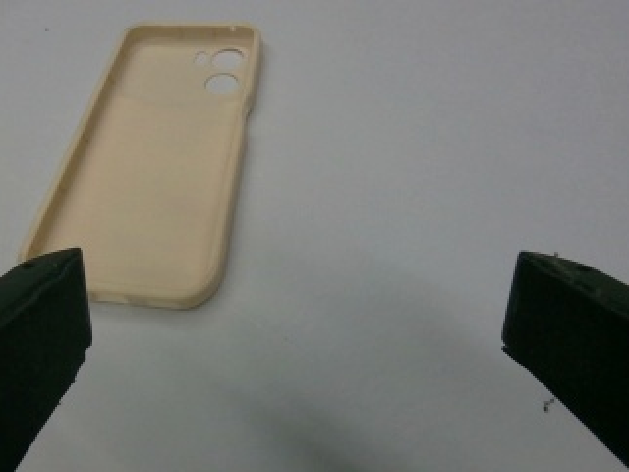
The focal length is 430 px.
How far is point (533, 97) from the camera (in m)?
0.209
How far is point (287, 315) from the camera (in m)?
0.158
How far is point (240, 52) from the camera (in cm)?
24.1
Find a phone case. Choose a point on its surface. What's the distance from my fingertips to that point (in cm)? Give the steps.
Where the fingertips would meet: pixel (290, 260), depth ~ 11.2 cm
Phone case: pixel (136, 207), depth ~ 18.8 cm
Forward = object depth - fingertip depth = 18.8 - 11.2 = 7.6 cm
Right of the fingertips ~ -6.2 cm
Down from the fingertips ~ -1.9 cm
Distance = sqrt(forward**2 + right**2 + down**2) = sqrt(7.6**2 + (-6.2)**2 + (-1.9)**2) = 10.0 cm
